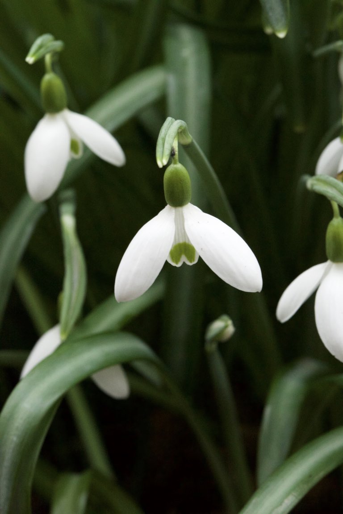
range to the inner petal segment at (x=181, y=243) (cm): 14
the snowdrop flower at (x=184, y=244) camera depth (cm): 14
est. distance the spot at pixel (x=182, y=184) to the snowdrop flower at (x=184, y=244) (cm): 1
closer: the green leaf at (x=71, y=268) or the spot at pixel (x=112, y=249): green leaf at (x=71, y=268)
